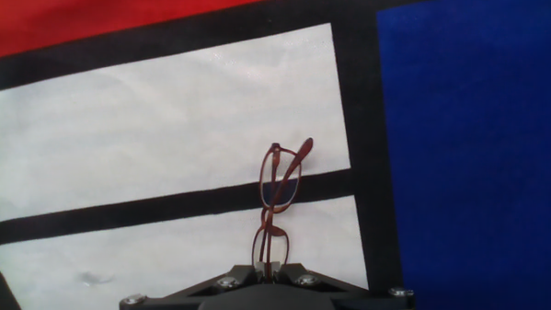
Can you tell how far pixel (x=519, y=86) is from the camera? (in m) around 0.255 m
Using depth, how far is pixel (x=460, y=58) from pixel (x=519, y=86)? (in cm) around 4.1 cm
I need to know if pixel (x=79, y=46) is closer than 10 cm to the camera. no
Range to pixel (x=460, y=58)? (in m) around 0.251 m
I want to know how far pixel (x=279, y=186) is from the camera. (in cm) around 29.4 cm
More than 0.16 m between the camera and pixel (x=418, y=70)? yes
